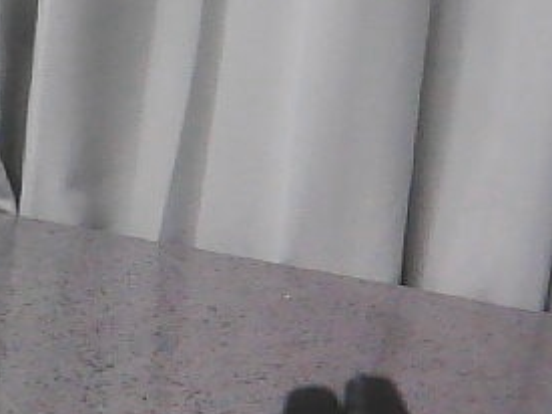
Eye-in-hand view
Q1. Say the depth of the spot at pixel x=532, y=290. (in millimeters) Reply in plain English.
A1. The depth at the spot at pixel x=532, y=290 is 720 mm.

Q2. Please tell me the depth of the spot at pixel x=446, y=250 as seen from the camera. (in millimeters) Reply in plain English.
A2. The z-distance from the camera to the spot at pixel x=446, y=250 is 737 mm.

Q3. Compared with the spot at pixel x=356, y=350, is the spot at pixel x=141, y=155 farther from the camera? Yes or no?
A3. yes

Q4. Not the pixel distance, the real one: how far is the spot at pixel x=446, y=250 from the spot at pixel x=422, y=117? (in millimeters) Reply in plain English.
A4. The estimated distance from the spot at pixel x=422, y=117 to the spot at pixel x=446, y=250 is 102 mm.

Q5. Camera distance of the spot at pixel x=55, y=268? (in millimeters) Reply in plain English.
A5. The spot at pixel x=55, y=268 appears at a camera distance of 665 mm.

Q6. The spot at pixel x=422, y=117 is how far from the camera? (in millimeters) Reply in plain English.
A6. In this image, the depth of the spot at pixel x=422, y=117 is roughly 723 mm.

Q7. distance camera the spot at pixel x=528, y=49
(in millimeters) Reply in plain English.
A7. From the lens, the spot at pixel x=528, y=49 is about 678 mm away.

